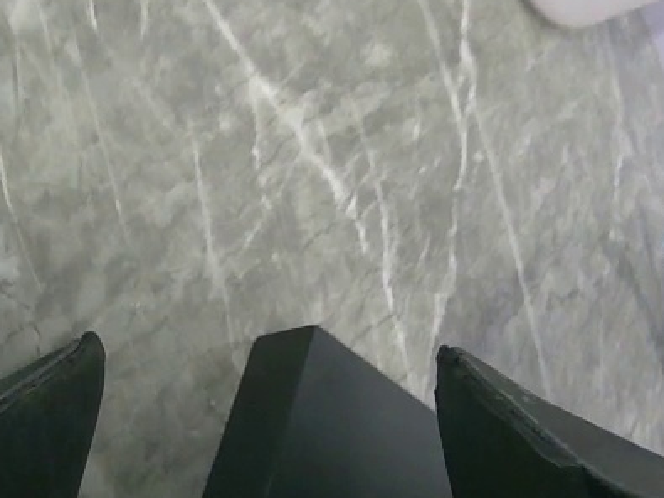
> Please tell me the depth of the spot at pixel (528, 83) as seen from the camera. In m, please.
0.388 m, roughly.
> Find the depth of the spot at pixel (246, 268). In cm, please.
I'd say 19.8 cm.
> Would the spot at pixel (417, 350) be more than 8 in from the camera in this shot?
yes
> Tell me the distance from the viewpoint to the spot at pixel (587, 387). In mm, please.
About 349 mm.
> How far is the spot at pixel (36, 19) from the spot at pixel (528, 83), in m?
Somewhere around 0.293 m.
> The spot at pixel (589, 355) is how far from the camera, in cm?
It's about 36.1 cm away.
